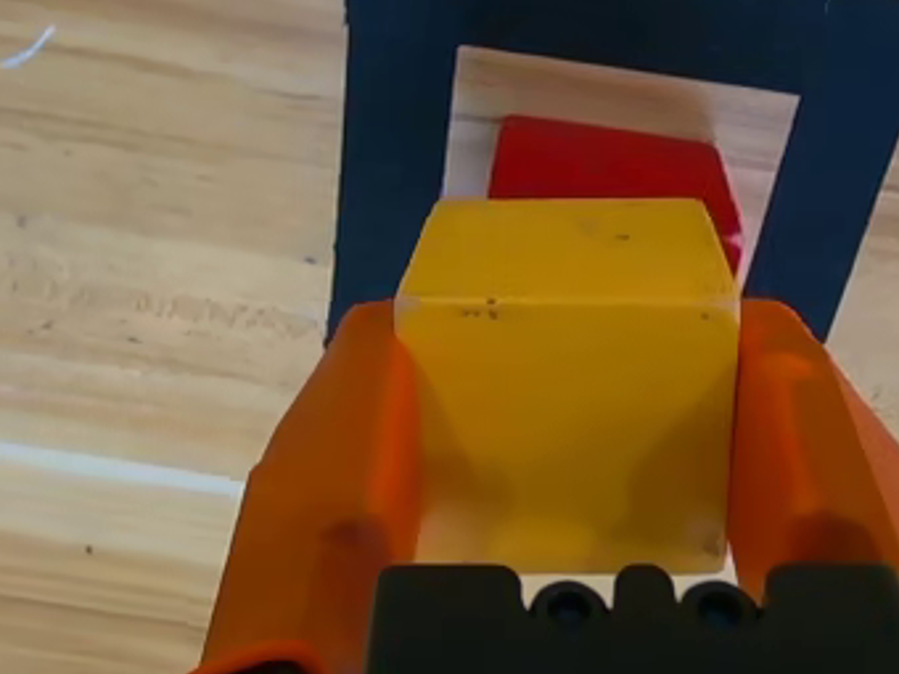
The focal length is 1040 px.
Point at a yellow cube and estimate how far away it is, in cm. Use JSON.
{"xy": [564, 326], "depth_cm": 12.4}
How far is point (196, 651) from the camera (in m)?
0.27
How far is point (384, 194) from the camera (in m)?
0.20
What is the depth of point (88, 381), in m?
0.23
